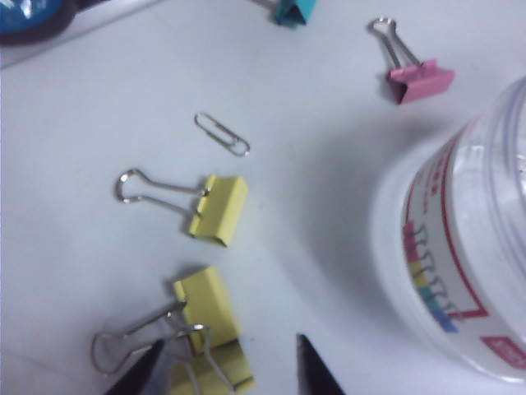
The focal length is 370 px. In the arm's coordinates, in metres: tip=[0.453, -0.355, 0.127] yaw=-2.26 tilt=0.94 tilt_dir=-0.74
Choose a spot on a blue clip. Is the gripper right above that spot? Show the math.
Blue clip: pixel (300, 16)
Where the gripper would land: (234, 353)
Error right in the picture: about 0.022 m
Error up in the picture: about 0.149 m
Picture right, in the arm's axes = (cos(yaw), sin(yaw)) = (cos(-2.26), sin(-2.26)) = (-0.636, -0.772)
Picture up, in the arm's axes = (-sin(yaw), cos(yaw)) = (0.772, -0.636)
Move = error right * picture right + error up * picture up = 0.022 * (-0.636, -0.772) + 0.149 * (0.772, -0.636) = (0.101, -0.112) m
Target = tip + move = (0.453, -0.355) + (0.101, -0.112) = (0.554, -0.467) m
Length of the move = sqrt(0.101^2 + (-0.112)^2) = 0.151 m
Lined up (within 0.02 m)? 0.151 >= 0.02, so no
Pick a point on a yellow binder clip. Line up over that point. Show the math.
Yellow binder clip: pixel (223, 193)
Where the gripper would land: (234, 353)
Error right in the picture: about -0.008 m
Error up in the picture: about 0.055 m
Picture right, in the arm's axes = (cos(yaw), sin(yaw)) = (cos(-2.26), sin(-2.26)) = (-0.636, -0.772)
Picture up, in the arm's axes = (-sin(yaw), cos(yaw)) = (0.772, -0.636)
Move = error right * picture right + error up * picture up = -0.008 * (-0.636, -0.772) + 0.055 * (0.772, -0.636) = (0.048, -0.029) m
Target = tip + move = (0.453, -0.355) + (0.048, -0.029) = (0.501, -0.384) m
Length of the move = sqrt(0.048^2 + (-0.029)^2) = 0.056 m
Lined up to begin with (within 0.02 m)? 0.056 >= 0.02, so no
